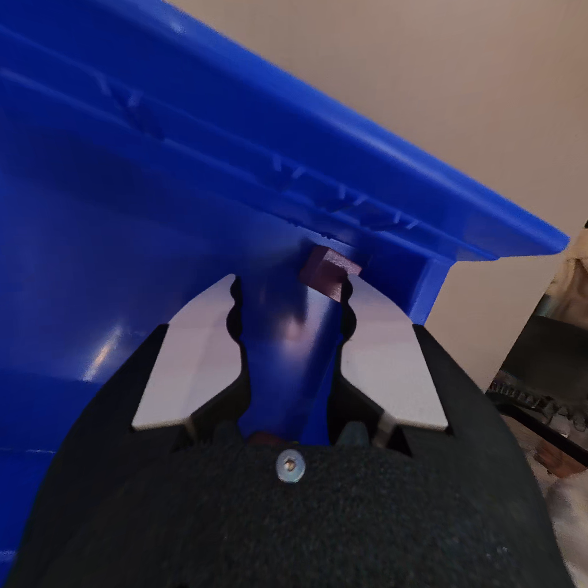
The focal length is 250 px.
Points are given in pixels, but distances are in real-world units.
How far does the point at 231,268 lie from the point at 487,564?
0.15 meters

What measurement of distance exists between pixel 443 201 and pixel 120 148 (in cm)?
13.8

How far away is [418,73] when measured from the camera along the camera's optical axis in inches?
6.02

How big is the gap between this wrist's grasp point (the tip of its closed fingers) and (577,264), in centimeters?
46.9

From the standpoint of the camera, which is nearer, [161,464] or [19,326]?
[161,464]

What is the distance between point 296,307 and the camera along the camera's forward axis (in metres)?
0.17

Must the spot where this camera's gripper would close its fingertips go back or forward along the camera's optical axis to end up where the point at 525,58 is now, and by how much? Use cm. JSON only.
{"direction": "forward", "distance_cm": 2.3}

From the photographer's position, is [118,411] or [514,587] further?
[118,411]

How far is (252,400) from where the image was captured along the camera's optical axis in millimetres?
181

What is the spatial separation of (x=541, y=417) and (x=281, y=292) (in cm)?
197.5

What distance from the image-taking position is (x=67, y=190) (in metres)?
0.13

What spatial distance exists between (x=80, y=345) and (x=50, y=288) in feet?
0.12

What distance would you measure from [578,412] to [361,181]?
2141 mm

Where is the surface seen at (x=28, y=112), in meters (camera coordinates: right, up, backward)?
(-0.113, 0.078, -0.105)

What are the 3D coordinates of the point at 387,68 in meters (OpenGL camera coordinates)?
(0.056, 0.135, -0.148)

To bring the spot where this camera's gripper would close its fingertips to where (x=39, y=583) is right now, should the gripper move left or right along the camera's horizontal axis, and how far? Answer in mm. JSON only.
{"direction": "left", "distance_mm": 39}

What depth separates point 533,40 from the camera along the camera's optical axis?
0.16 m

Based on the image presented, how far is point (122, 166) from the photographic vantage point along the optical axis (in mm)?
129

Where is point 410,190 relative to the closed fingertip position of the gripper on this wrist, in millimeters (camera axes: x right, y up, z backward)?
(35, 20, 72)

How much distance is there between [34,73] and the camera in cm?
7.1

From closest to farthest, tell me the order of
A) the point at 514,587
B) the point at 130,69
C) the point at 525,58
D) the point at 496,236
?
1. the point at 514,587
2. the point at 130,69
3. the point at 496,236
4. the point at 525,58

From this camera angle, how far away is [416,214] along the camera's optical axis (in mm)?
85

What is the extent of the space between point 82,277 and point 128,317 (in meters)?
0.03

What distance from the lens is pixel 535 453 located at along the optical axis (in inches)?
59.16

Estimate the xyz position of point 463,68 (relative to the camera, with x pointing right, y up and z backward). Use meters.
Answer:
(0.109, 0.145, -0.158)

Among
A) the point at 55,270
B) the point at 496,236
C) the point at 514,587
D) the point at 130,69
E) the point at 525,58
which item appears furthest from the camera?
the point at 525,58

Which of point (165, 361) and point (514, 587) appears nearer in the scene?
point (514, 587)
